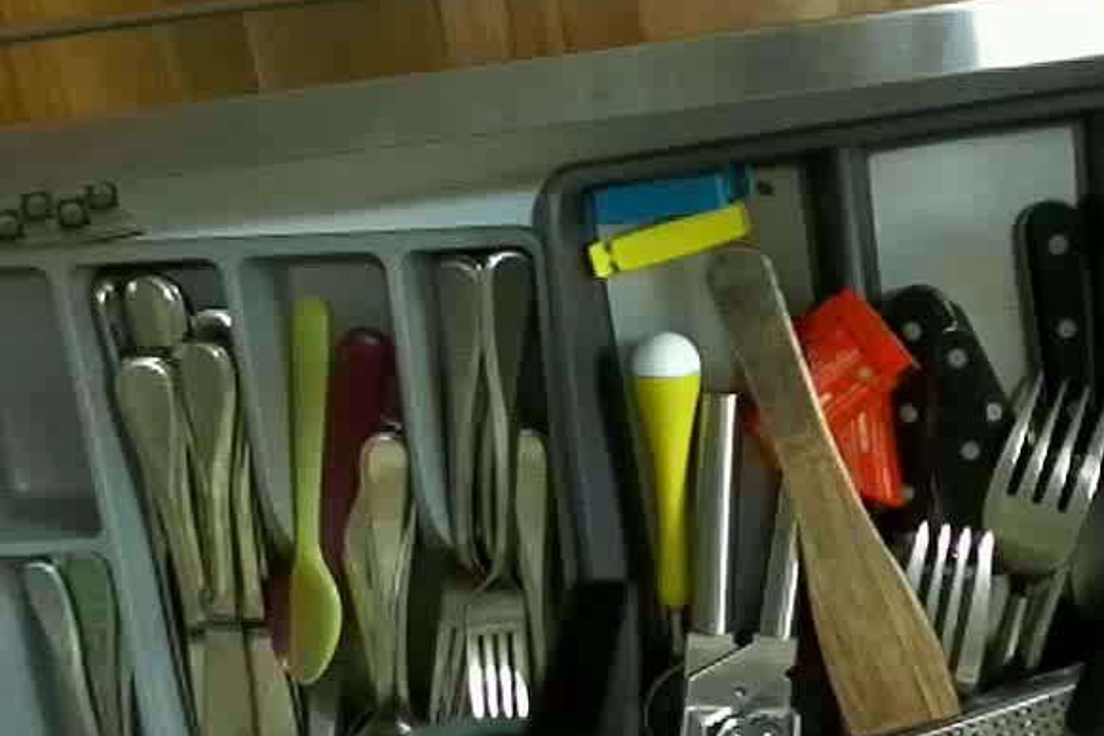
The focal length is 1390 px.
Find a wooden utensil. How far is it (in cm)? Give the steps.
Position in the image: (886, 666)
Endpoints: (759, 251), (905, 727)
Size in pixels = √((905 − 759)² + (727 − 251)²) = 498 px
Physical size ≈ 20.0 cm
Distance from the camera = focal length × physical size / size in pixels = 1390 × 20.0 / 498 = 55.8 cm
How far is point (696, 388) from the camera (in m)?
0.552
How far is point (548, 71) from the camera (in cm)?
39.5
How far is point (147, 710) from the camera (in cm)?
59.4
